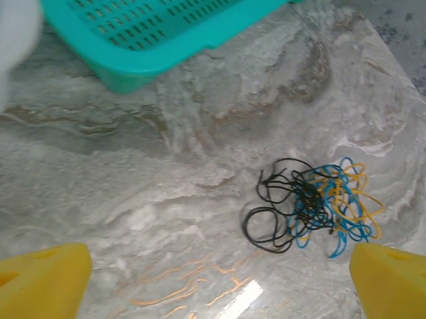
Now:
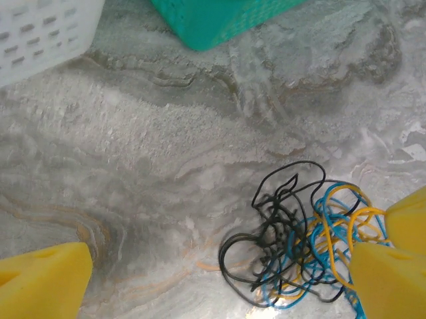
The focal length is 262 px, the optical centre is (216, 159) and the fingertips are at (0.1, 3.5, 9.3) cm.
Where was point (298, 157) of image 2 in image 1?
[227, 186]
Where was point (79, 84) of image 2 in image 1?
[1, 142]
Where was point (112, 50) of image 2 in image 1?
[34, 103]
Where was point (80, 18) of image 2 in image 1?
out of view
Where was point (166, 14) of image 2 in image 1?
[88, 62]
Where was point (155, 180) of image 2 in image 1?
[85, 228]
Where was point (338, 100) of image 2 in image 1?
[268, 124]
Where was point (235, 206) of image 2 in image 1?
[166, 242]
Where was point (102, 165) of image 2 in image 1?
[29, 222]
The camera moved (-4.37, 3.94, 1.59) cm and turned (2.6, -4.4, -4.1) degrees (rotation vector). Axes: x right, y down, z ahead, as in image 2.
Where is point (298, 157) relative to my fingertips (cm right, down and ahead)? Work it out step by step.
In image 1: (227, 186)
Lens distortion: small
Without the rotation = (227, 186) rotated by (-2.6, 4.4, 4.1) degrees = (245, 200)
Parallax in x = 245 − 298 = -53 px
Pixels from centre = 245 − 216 = 29 px
Depth = (focal length × move right − pixels from centre × move ahead) / parallax = (262 × (-4.37) − 29 × 1.59) / (-53) = (-1144.94 − 46.11) / (-53) = -1191.05 / (-53) = 22.5 cm
Right of the camera = (x − centre x) × depth / focal length = (298 − 216) × 22.5 / 262 = 7.0 cm
Down from the camera = (y − centre y) × depth / focal length = (157 − 159) × 22.5 / 262 = -0.2 cm
From the fingertips = (right, down, depth) − fingertips = (7.0, -0.2, 22.5) − (0.1, 3.5, 9.3) = (6.9, -3.7, 13.2) cm
Between the fingers? no
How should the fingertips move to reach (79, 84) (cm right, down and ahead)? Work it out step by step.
In image 1: (1, 142)
Lens distortion: small
Without the rotation = (1, 142) rotated by (-2.6, 4.4, 4.1) degrees = (35, 141)
Parallax in y = 141 − 84 = 57 px
Pixels from centre = 141 − 159 = -18 px
Depth = (focal length × move down − pixels from centre × move ahead) / parallax = (262 × 3.94 − (-18) × 1.59) / 57 = (1032.28 − (-28.62)) / 57 = 1060.9 / 57 = 18.6 cm
Right of the camera ≈ -9.8 cm
Down from the camera ≈ -5.5 cm
From the fingertips = (right, down, depth) − fingertips = (-9.8, -5.5, 18.6) − (0.1, 3.5, 9.3) = (-9.9, -9.0, 9.3) cm
Between the fingers? no
